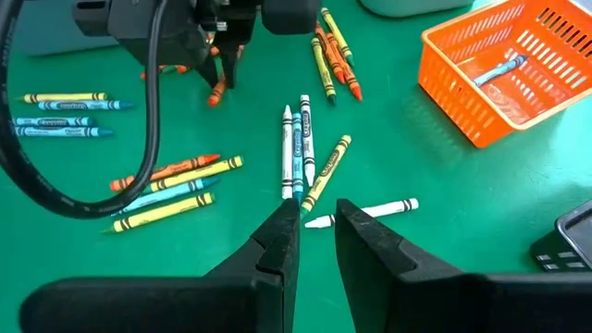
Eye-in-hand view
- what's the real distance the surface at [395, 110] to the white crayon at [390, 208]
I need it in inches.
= 4.1
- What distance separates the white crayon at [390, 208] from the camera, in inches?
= 9.5
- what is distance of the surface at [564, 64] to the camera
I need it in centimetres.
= 29.1
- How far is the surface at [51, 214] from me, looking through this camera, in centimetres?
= 24.6
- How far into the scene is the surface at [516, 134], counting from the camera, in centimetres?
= 27.8
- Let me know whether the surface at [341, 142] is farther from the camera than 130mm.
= Yep
